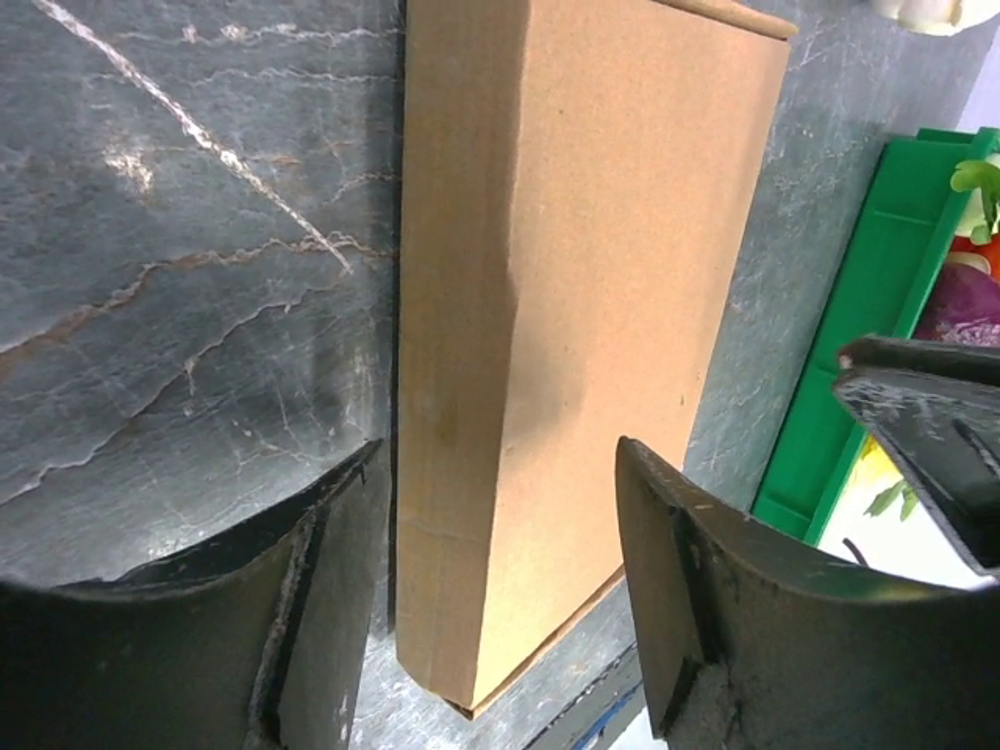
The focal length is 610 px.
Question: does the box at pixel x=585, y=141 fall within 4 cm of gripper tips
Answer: nope

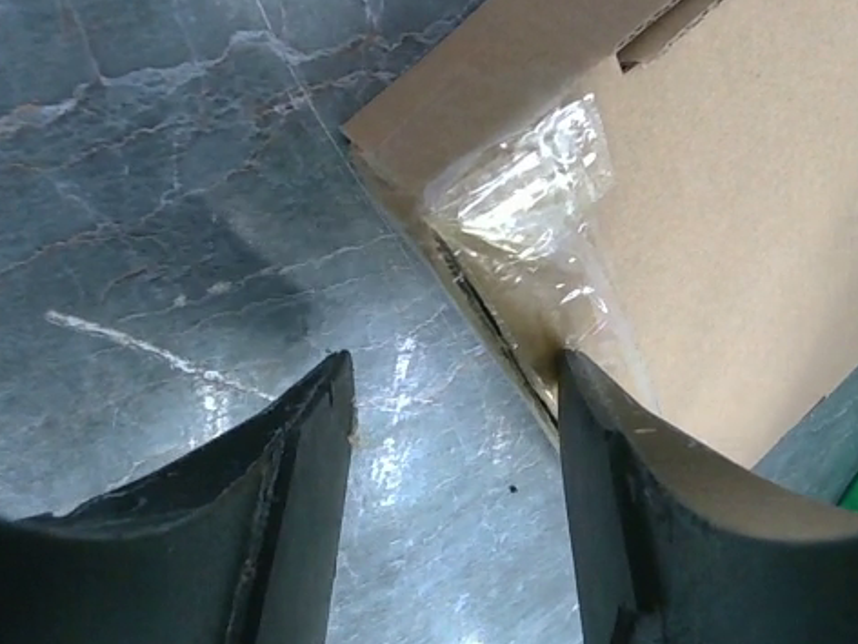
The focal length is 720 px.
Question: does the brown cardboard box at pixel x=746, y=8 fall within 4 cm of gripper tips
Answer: nope

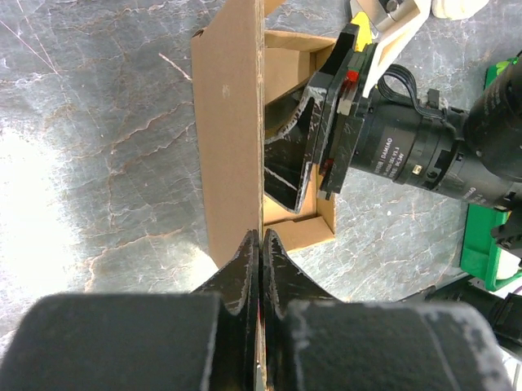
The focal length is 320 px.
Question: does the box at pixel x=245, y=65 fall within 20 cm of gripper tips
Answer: yep

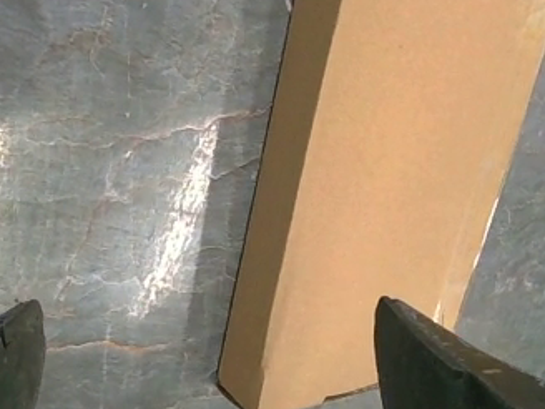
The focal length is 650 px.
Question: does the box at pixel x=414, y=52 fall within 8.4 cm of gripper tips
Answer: nope

